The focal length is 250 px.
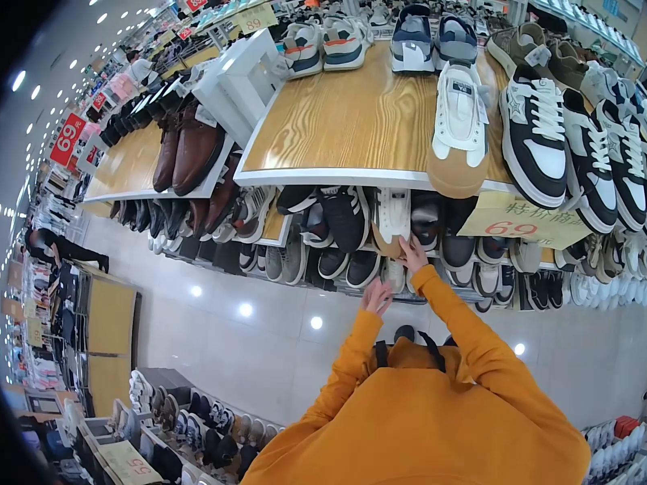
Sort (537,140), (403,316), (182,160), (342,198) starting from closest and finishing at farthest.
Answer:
(537,140) < (182,160) < (342,198) < (403,316)

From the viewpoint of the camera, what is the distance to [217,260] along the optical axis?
4.345 feet

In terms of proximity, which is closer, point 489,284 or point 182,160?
point 182,160

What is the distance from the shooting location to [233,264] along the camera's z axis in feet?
4.549

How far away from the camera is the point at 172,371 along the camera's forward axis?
1.492 meters

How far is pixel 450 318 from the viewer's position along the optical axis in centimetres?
43.9

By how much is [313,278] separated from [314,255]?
110 millimetres

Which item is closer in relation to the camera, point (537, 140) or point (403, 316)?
point (537, 140)

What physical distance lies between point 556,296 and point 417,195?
847 mm

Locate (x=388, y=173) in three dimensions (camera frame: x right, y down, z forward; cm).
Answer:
(9.6, -10.4, 35.5)

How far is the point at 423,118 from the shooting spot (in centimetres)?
37.0

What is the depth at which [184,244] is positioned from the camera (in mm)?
1140

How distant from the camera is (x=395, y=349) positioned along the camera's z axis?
568mm

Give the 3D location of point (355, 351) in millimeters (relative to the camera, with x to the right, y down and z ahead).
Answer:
(62, 224, 470)

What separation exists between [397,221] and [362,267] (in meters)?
0.377

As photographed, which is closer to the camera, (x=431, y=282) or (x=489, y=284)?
(x=431, y=282)

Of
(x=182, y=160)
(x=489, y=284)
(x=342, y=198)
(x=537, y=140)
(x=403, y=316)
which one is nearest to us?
(x=537, y=140)

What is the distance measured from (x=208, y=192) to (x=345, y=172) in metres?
0.300

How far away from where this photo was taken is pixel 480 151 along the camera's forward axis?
27.3cm

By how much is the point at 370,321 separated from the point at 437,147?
1.204ft

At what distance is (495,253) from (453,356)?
29.3 cm

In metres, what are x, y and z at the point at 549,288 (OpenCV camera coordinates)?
(0.943, 0.188, 0.710)

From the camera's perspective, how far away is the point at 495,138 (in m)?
0.314
